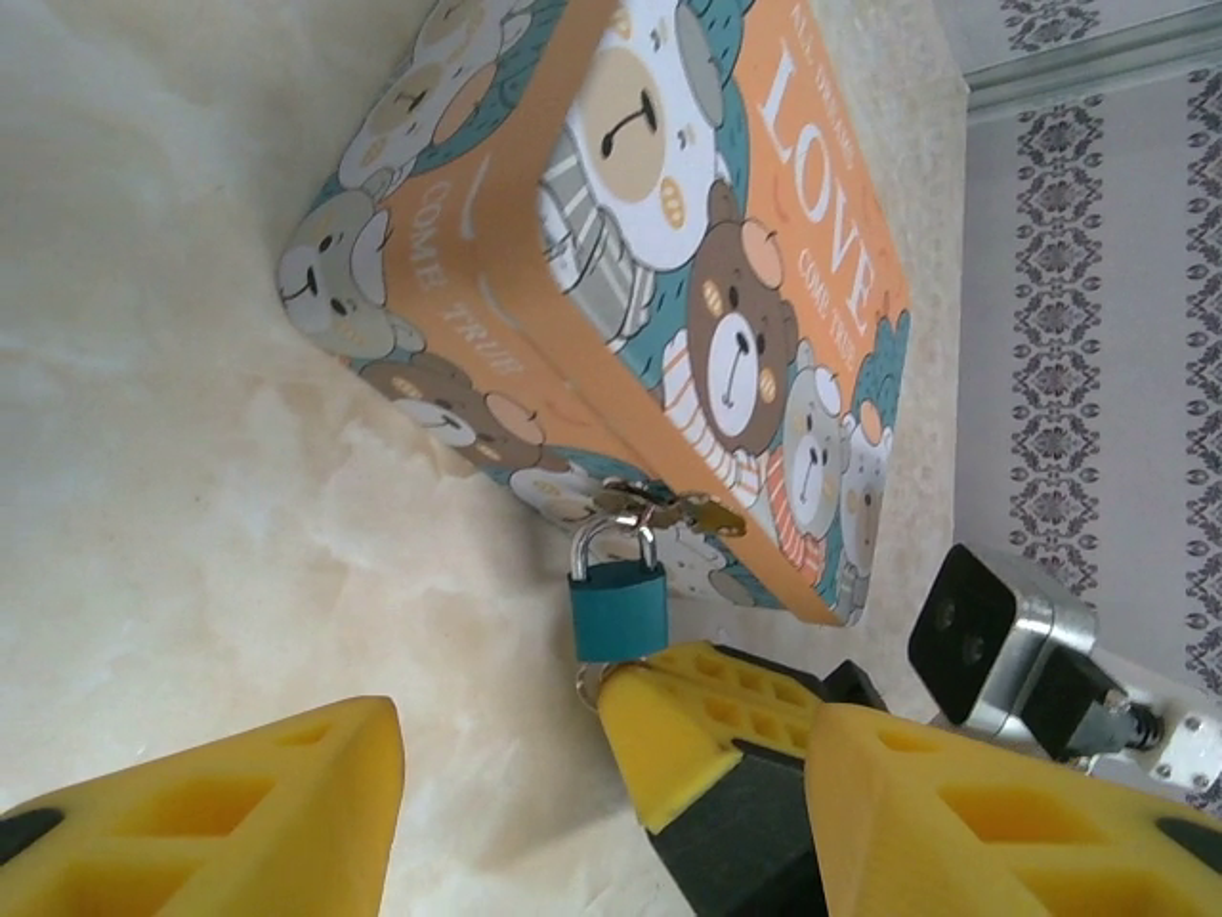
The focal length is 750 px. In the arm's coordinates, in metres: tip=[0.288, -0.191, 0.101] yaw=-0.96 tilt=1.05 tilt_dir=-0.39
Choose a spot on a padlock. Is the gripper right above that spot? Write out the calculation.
Padlock: pixel (621, 621)
Going straight down, the gripper lands at: (223, 649)
Gap right in the image ≈ 0.080 m
Gap up in the image ≈ -0.002 m
Image right, in the arm's axes = (cos(yaw), sin(yaw)) = (cos(-0.96), sin(-0.96)) = (0.574, -0.819)
Image up, in the arm's axes = (-sin(yaw), cos(yaw)) = (0.819, 0.574)
Move = gap right × image right + gap up × image up = 0.080 × (0.574, -0.819) + (-0.002) × (0.819, 0.574) = (0.044, -0.067) m
New position = tip + move = (0.288, -0.191) + (0.044, -0.067) = (0.332, -0.258) m
Distance to move = √(0.044² + (-0.067)²) = 0.080 m
Lined up (within 0.02 m)? 0.080 ≥ 0.02, so no
